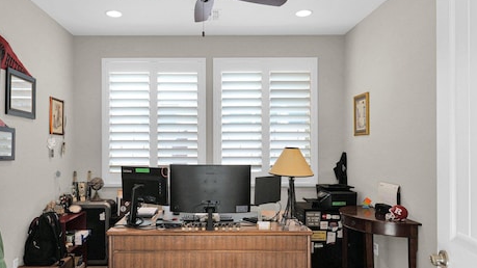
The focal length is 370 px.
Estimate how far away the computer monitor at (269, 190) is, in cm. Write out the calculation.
Edge pixels: (267, 175), (267, 204)
Actual span ≈ 24.1 cm
Span in pixels = 204 − 175 = 29 px
Distance = focal length × actual span ÷ span in pixels = 370 × 24.1 ÷ 29 = 307.5 cm
